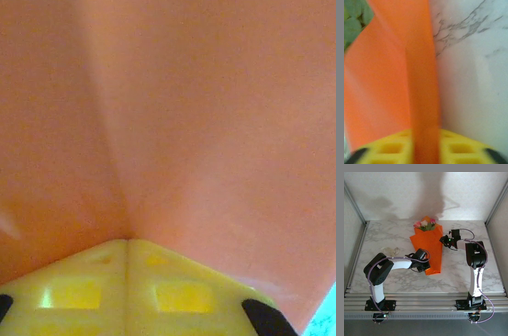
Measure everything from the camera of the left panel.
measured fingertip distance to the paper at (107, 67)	0.05 metres.
